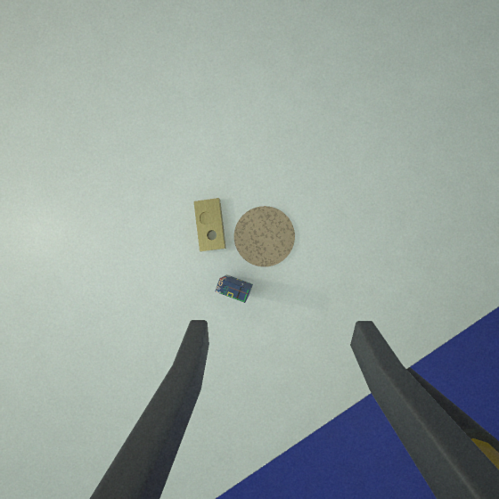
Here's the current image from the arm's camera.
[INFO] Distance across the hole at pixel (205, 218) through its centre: 1.9 cm
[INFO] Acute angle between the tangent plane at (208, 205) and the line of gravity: 90°
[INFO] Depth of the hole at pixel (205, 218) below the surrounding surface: 0.4 cm
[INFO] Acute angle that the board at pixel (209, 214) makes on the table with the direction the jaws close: 83°
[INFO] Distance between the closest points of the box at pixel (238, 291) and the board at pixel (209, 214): 3.9 cm
